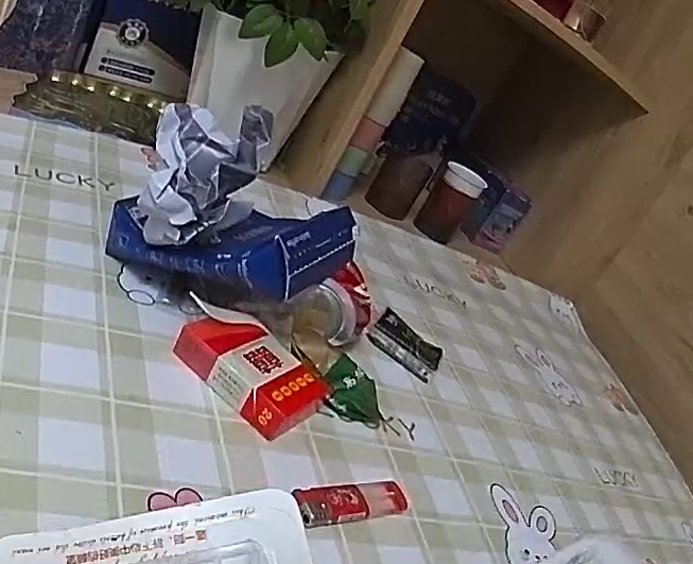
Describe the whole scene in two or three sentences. A small pile of items sits on a patterned tabletop, including a blue box with crumpled paper on top, a red and white carton, and green and black wrappers. A red lighter-like object and part of a white plastic container are nearer the camera. Behind them are a leafy plant in a white pot and wooden shelves holding jars and boxes.
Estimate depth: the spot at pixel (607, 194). Approx. 0.974 m
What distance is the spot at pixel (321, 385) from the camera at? Approx. 0.424 m
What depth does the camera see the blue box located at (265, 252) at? Approx. 0.404 m
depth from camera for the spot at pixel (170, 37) Approx. 0.912 m
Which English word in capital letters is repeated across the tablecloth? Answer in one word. Lucky
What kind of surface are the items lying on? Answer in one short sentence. They are on a table covered with a checked, cartoon-patterned cloth.
